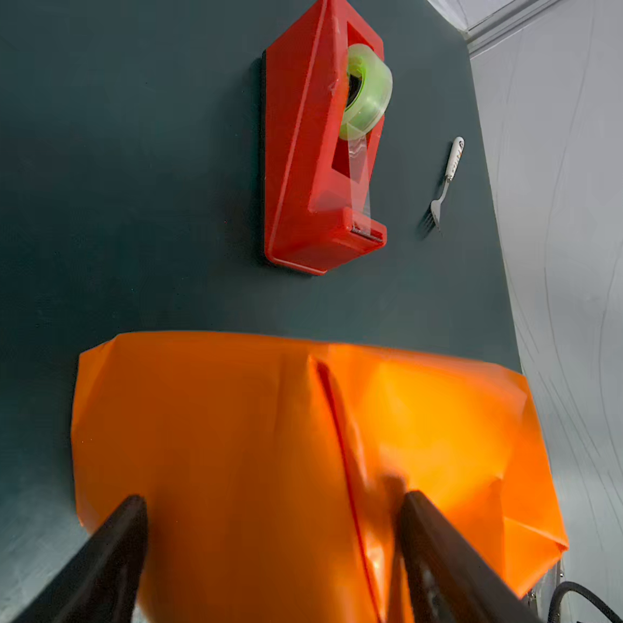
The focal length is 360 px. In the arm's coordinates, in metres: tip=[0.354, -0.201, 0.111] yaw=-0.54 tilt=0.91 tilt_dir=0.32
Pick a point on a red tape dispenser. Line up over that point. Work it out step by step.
Red tape dispenser: pixel (328, 75)
Spot straight below the gripper: (267, 523)
Offset right in the image ≈ 0.088 m
Offset up in the image ≈ 0.204 m
Image right, in the arm's axes = (cos(yaw), sin(yaw)) = (cos(-0.54), sin(-0.54)) = (0.858, -0.514)
Image up, in the arm's axes = (-sin(yaw), cos(yaw)) = (0.514, 0.858)
Move = offset right × image right + offset up × image up = 0.088 × (0.858, -0.514) + 0.204 × (0.514, 0.858) = (0.180, 0.130) m
Target = tip + move = (0.354, -0.201) + (0.180, 0.130) = (0.534, -0.071) m
Distance to move = √(0.180² + 0.130²) = 0.222 m
Lined up before moving (within 0.02 m)? 0.222 ≥ 0.02, so no
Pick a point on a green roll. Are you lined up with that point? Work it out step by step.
Green roll: pixel (368, 70)
Spot straight below the gripper: (267, 523)
Offset right in the image ≈ 0.103 m
Offset up in the image ≈ 0.204 m
Image right, in the arm's axes = (cos(yaw), sin(yaw)) = (cos(-0.54), sin(-0.54)) = (0.858, -0.514)
Image up, in the arm's axes = (-sin(yaw), cos(yaw)) = (0.514, 0.858)
Move = offset right × image right + offset up × image up = 0.103 × (0.858, -0.514) + 0.204 × (0.514, 0.858) = (0.193, 0.122) m
Target = tip + move = (0.354, -0.201) + (0.193, 0.122) = (0.547, -0.079) m
Distance to move = √(0.193² + 0.122²) = 0.228 m
Lined up (within 0.02 m)? 0.228 ≥ 0.02, so no
